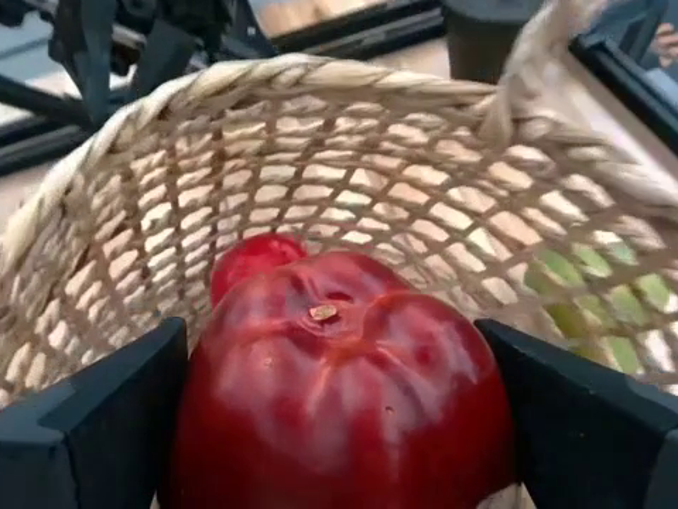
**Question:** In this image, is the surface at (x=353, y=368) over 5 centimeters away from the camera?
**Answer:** yes

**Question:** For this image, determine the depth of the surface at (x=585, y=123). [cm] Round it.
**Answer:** ~45 centimeters

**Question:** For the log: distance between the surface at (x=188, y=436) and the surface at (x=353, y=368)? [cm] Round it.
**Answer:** ~3 centimeters

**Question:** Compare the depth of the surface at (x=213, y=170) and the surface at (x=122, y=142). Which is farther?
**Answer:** the surface at (x=213, y=170)

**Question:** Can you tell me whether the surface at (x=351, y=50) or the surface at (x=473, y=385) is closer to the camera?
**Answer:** the surface at (x=473, y=385)

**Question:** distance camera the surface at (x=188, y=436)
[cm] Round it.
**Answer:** ~8 centimeters

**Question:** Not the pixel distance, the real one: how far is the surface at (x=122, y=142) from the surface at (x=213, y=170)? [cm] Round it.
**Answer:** ~11 centimeters

